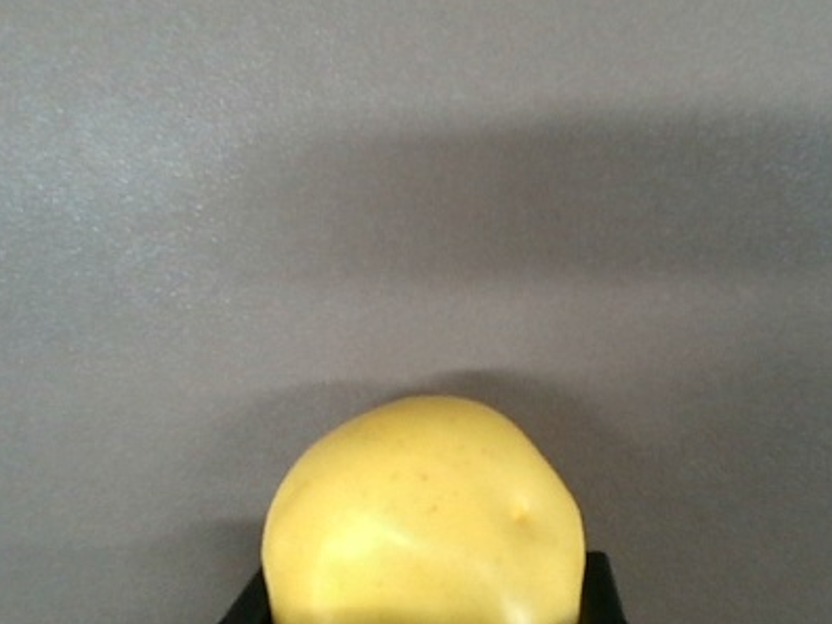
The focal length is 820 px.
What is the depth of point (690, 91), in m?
0.146
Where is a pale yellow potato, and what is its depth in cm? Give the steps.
Location: (423, 545)
Opposite edges: (274, 607), (578, 607)
Size in the image = 578 − 274 = 304 px
True size ≈ 4.9 cm
Depth = focal length × true size / size in the image = 820 × 4.9 / 304 = 13.2 cm
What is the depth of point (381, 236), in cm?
14.9
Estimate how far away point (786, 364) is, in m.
0.155
